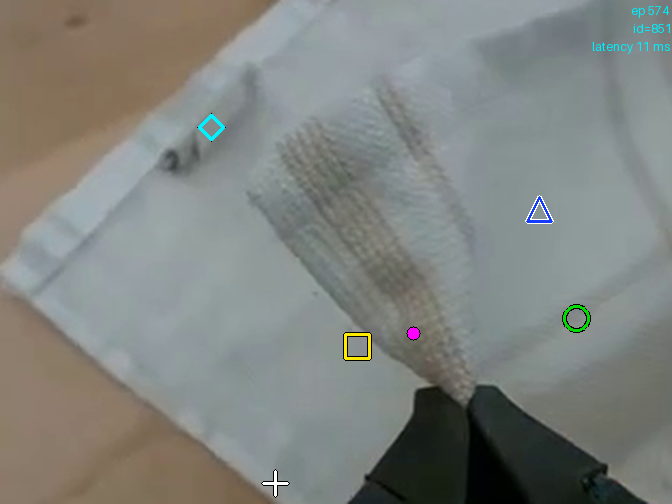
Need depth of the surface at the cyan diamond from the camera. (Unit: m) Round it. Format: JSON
{"value_m": 0.24}
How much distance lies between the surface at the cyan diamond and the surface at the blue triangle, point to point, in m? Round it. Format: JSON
{"value_m": 0.12}
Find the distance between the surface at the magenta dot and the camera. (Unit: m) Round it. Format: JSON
{"value_m": 0.11}
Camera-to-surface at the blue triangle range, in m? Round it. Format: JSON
{"value_m": 0.24}
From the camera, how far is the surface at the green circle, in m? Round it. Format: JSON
{"value_m": 0.22}
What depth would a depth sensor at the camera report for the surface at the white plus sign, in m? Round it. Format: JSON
{"value_m": 0.20}
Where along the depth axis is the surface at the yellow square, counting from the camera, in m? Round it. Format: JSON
{"value_m": 0.22}
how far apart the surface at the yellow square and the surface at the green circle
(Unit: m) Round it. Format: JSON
{"value_m": 0.07}
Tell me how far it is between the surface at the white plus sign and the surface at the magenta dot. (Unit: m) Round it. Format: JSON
{"value_m": 0.11}
